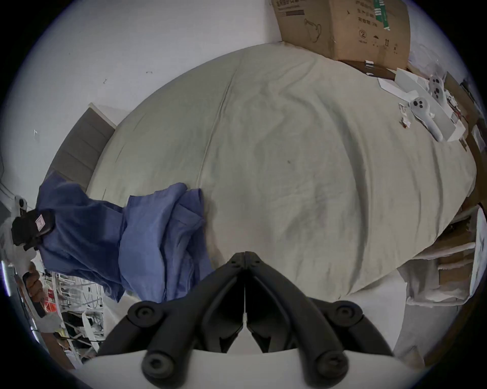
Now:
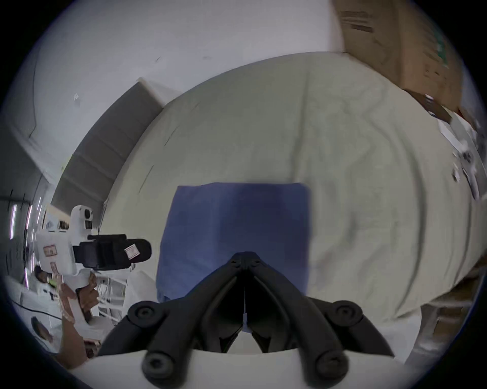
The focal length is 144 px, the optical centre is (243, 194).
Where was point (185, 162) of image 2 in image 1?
[127, 178]
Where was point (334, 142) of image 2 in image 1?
[245, 124]
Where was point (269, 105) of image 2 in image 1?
[193, 107]
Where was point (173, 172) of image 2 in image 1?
[119, 189]
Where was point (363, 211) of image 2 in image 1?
[276, 181]
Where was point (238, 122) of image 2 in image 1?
[167, 129]
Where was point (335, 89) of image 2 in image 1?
[257, 75]
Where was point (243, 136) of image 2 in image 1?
[169, 142]
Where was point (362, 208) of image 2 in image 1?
[274, 179]
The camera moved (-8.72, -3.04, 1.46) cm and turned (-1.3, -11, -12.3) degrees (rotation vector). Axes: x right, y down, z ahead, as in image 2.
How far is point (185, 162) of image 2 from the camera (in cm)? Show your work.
Match in image 1: (127, 178)
Lens distortion: too large to triangulate
Estimated depth ≈ 36.0 cm
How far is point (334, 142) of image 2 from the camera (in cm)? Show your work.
Match in image 1: (245, 124)
Lens distortion: too large to triangulate
Estimated depth ≈ 21.7 cm
